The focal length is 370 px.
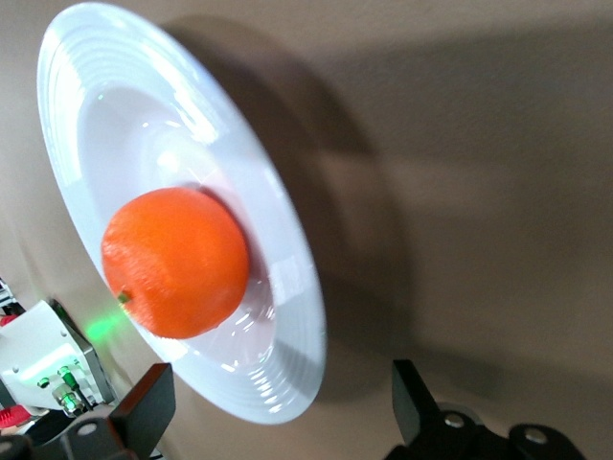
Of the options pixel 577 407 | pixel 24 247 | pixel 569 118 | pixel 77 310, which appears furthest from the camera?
pixel 24 247

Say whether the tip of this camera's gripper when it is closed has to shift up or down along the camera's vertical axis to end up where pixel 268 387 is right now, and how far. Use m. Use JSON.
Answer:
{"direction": "down", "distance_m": 0.020}

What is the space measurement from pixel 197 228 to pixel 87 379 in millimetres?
626

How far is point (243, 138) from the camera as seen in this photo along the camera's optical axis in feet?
0.404

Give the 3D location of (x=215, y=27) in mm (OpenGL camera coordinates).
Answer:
(-38, 83, -150)

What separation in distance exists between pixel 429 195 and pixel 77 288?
531mm

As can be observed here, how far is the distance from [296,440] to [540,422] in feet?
0.596

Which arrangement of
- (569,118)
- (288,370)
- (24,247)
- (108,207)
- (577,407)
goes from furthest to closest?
(24,247) → (108,207) → (288,370) → (577,407) → (569,118)

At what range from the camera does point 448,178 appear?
11.5 centimetres

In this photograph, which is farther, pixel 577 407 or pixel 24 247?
pixel 24 247

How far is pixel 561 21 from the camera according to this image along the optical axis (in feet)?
0.274

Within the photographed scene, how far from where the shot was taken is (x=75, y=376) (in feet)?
2.016

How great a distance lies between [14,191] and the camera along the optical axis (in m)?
0.491

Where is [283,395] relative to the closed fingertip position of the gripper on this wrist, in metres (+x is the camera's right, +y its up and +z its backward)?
(-0.002, -0.020, -0.016)

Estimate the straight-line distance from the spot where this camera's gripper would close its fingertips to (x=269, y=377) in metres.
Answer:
0.029

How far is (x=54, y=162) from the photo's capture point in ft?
0.772

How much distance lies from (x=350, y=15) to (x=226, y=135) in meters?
0.055

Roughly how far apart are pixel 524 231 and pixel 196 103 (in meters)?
0.114

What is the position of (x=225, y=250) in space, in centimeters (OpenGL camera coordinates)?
(-3.8, -0.9, -16.8)

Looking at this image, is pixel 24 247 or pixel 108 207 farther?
pixel 24 247

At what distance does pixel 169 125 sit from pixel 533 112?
0.151 metres

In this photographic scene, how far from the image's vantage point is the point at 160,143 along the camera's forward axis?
19.2 cm

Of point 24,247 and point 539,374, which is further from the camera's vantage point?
point 24,247

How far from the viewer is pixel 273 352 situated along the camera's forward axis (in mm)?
181

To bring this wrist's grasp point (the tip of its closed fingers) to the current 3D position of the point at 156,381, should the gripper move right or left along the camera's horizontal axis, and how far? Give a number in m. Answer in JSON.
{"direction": "left", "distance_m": 0.044}

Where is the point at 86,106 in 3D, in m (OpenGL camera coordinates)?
(-0.114, 0.064, -0.188)

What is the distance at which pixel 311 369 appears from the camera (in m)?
0.157
